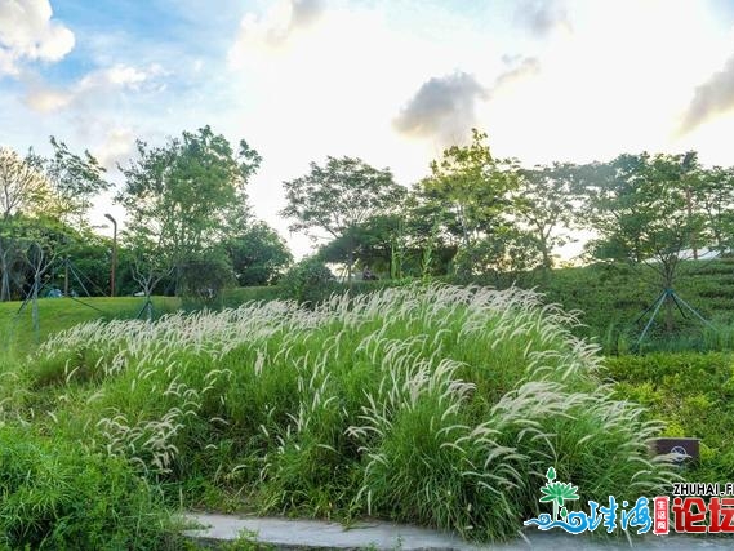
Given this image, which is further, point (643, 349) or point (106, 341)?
point (643, 349)

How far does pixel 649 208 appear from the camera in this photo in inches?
352

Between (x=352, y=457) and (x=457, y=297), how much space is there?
255 cm

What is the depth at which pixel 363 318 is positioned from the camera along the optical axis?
478 cm

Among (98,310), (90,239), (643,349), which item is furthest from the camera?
(90,239)

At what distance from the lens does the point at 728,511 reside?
8.70ft

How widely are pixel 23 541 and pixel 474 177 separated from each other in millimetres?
15961

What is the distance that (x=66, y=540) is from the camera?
2.36 metres

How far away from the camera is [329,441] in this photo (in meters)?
2.98

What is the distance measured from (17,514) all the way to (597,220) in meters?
9.42

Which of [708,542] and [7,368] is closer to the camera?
[708,542]

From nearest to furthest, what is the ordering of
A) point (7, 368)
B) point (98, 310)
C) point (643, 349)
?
point (7, 368), point (643, 349), point (98, 310)

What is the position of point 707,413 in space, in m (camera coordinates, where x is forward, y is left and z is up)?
(4.05, -2.45, -0.99)

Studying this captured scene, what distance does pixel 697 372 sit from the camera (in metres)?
5.13

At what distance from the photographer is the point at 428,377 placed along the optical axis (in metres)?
3.05

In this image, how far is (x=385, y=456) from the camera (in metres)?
2.62

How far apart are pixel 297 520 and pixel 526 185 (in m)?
11.1

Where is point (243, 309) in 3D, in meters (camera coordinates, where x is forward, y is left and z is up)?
(5.90, 1.33, -0.36)

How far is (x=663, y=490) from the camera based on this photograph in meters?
2.78

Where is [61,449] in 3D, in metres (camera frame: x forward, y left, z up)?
(2.89, 1.63, -0.93)

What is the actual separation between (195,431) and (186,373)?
55cm

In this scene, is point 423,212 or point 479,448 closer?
point 479,448

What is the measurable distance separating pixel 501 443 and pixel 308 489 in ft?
3.36
